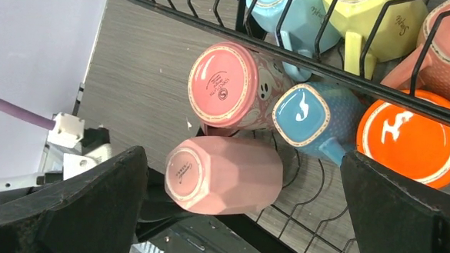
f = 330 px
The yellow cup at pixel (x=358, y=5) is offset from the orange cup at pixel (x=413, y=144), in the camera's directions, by 4 cm to the left, 11 cm up and 1 cm forward.
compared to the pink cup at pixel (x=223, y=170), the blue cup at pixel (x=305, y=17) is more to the right in this shot.
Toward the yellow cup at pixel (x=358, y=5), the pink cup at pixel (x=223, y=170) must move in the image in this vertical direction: up.
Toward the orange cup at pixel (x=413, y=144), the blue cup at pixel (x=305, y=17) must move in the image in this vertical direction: down.
